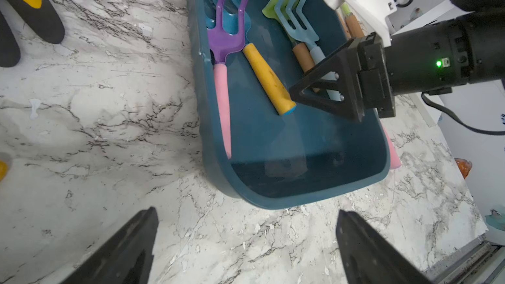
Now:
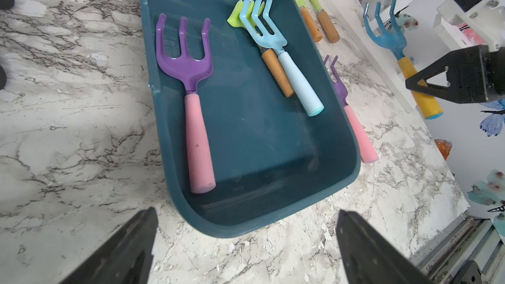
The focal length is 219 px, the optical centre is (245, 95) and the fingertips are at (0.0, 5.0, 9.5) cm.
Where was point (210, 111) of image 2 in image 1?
[237, 92]
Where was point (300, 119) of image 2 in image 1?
[327, 116]
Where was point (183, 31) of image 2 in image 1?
[220, 4]
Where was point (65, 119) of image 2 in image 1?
[113, 80]
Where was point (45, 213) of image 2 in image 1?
[91, 164]
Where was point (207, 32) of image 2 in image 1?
[243, 9]
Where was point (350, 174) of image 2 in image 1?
[378, 172]
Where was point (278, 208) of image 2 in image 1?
[303, 192]
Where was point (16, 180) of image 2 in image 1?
[67, 129]
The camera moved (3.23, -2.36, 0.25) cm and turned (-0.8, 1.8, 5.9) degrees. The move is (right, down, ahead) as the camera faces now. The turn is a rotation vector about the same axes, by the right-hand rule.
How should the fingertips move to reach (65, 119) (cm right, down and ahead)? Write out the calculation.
In image 1: (113, 80)
Lens distortion: small
Without the rotation = (113, 80) rotated by (0.8, -1.8, -5.9) degrees = (102, 91)
Disparity in x = 102 - 65 = 37 px
Pixels from centre = 102 - 245 = -143 px
Depth = (focal length * move right - pixels from centre * move ahead) / disparity = (219 * 3.23 - (-143) * 0.25) / 37 = (707.37 - (-35.75)) / 37 = 743.12 / 37 = 20.1 cm
Right of the camera = (x - centre x) * depth / focal length = (65 - 245) * 20.1 / 219 = -16.5 cm
Down from the camera = (y - centre y) * depth / focal length = (119 - 95) * 20.1 / 219 = 2.2 cm
Offset = (right, down, depth) - fingertips = (-16.5, 2.2, 20.1) - (0.0, 5.0, 9.5) = (-16.5, -2.8, 10.6) cm
Between the fingers? no
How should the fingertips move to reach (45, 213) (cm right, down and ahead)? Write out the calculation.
In image 1: (91, 164)
Lens distortion: small
Without the rotation = (91, 164) rotated by (0.8, -1.8, -5.9) degrees = (89, 178)
Disparity in x = 89 - 45 = 44 px
Pixels from centre = 89 - 245 = -156 px
Depth = (focal length * move right - pixels from centre * move ahead) / disparity = (219 * 3.23 - (-156) * 0.25) / 44 = (707.37 - (-39)) / 44 = 746.37 / 44 = 17.0 cm
Right of the camera: about -15.6 cm
Down from the camera: about 8.6 cm
Offset = (right, down, depth) - fingertips = (-15.6, 8.6, 17.0) - (0.0, 5.0, 9.5) = (-15.6, 3.6, 7.5) cm
Between the fingers? no
